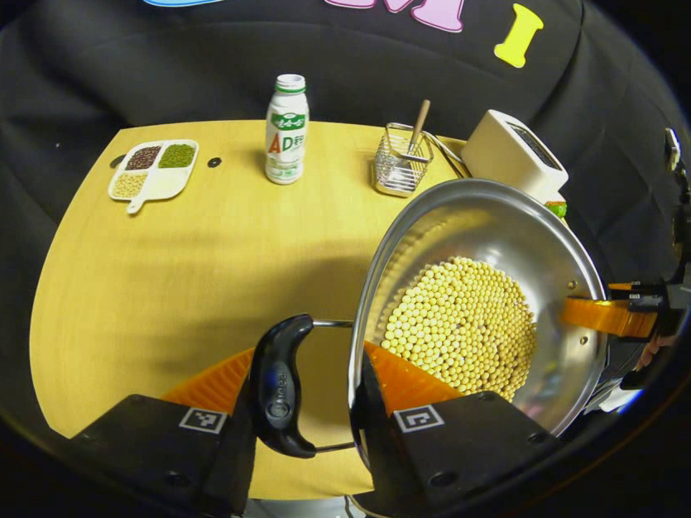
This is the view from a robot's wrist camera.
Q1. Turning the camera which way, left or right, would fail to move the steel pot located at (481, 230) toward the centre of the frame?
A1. left

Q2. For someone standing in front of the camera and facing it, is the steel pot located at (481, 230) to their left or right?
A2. left

